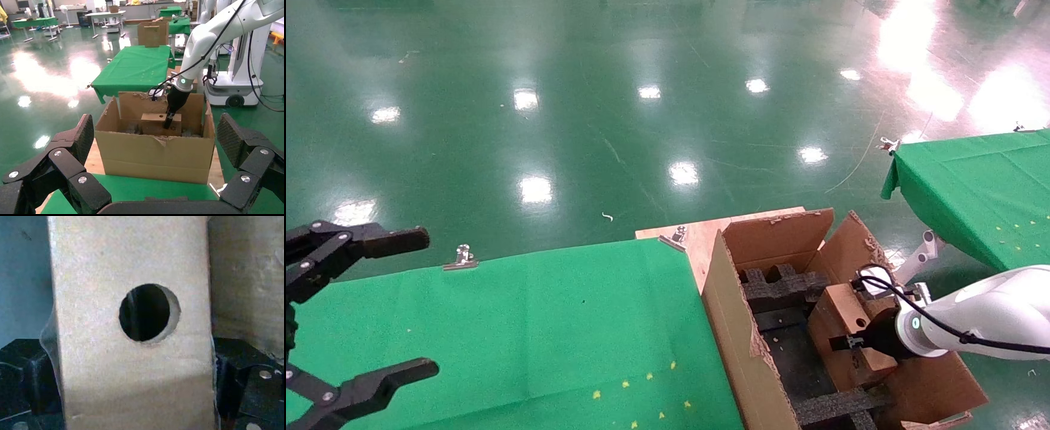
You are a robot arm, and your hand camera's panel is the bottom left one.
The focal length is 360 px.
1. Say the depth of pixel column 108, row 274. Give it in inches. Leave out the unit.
4.4
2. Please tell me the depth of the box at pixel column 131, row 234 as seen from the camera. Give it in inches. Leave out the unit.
4.5
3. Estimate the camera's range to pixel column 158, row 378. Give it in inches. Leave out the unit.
4.8
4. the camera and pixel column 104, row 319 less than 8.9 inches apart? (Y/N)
Y
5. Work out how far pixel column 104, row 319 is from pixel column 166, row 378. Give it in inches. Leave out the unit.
1.2
